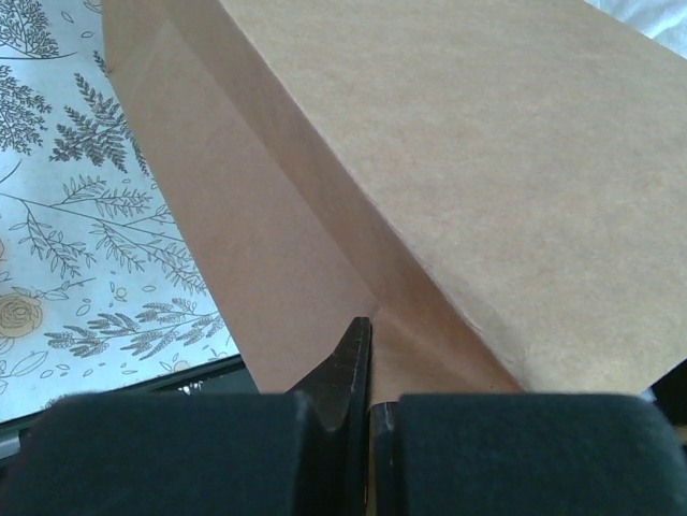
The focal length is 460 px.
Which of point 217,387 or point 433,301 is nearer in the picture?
point 433,301

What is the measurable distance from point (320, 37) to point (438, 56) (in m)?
0.041

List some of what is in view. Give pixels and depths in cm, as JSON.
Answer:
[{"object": "bag", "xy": [523, 160], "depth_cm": 12.9}]

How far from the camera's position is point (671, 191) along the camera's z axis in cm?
12.9

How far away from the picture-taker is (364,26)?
0.165 m

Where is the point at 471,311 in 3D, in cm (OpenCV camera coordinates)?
(2.7, 1.1, 9.5)

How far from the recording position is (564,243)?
0.111 m

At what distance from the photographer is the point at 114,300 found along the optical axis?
0.310 metres

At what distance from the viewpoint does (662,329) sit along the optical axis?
0.327 ft

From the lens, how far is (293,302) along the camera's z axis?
0.507ft

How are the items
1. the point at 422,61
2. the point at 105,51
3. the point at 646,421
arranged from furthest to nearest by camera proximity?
the point at 105,51 > the point at 422,61 > the point at 646,421

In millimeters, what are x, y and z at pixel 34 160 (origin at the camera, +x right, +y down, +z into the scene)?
(-179, -57, 282)

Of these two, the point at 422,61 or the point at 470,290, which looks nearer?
the point at 470,290

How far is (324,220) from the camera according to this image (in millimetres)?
135

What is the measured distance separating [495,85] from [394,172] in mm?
60

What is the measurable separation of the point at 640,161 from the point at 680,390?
0.082 m

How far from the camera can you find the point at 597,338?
9.5 cm

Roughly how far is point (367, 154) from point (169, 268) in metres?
0.242
